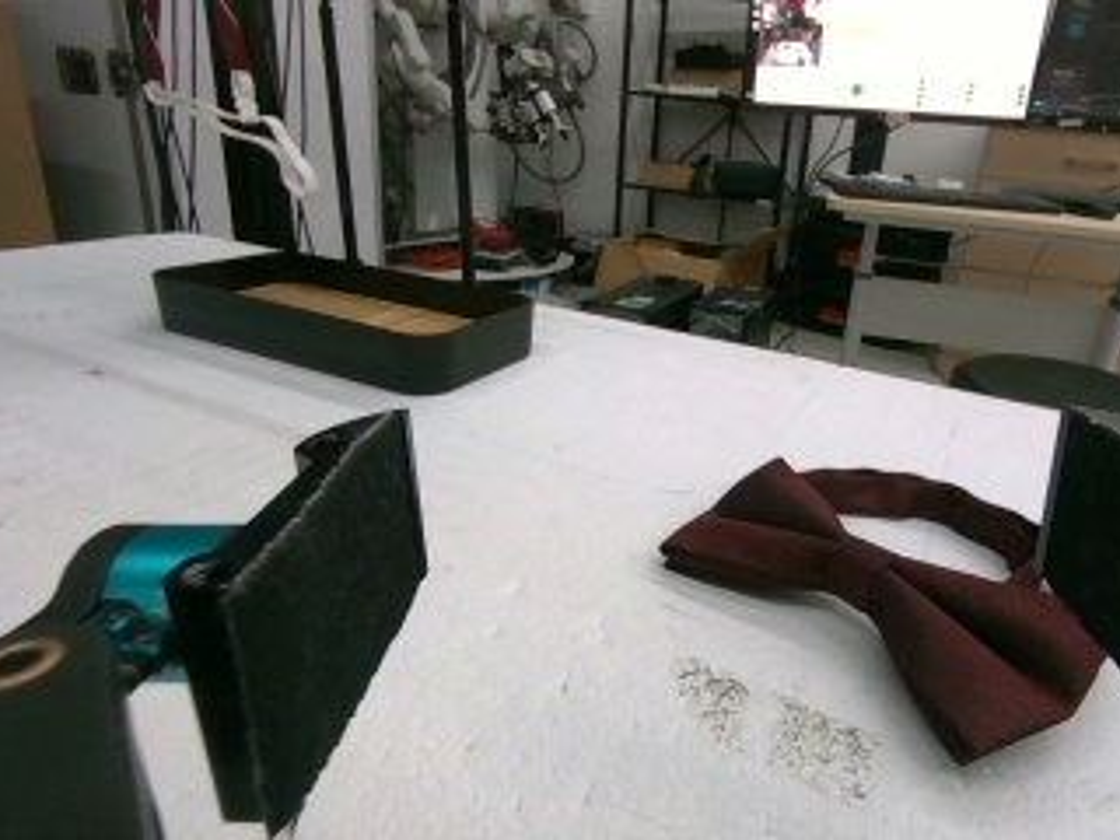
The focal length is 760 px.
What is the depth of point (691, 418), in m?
0.354
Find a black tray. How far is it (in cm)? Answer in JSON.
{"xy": [344, 323], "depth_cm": 35.8}
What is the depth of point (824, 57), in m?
1.609
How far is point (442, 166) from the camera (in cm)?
283.9
